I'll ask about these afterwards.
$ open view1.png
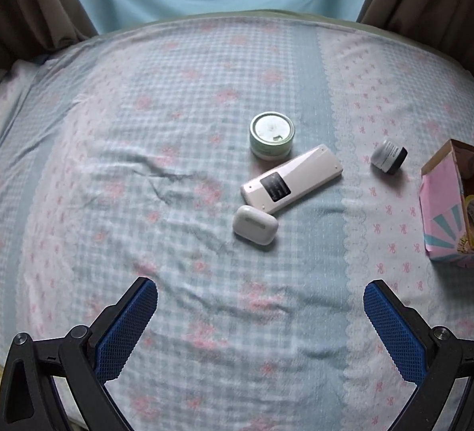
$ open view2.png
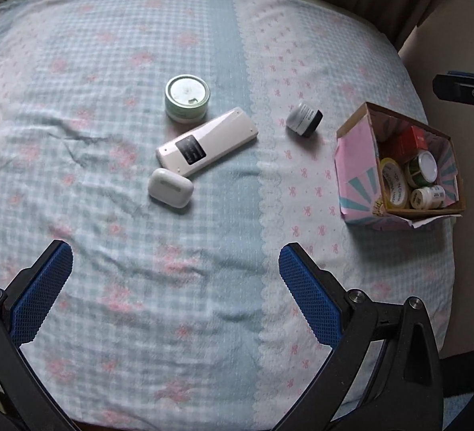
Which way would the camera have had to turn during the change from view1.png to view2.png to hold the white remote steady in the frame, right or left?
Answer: Left
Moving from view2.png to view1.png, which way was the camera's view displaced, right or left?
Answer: Left
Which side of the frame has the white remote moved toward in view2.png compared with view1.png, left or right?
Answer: Left
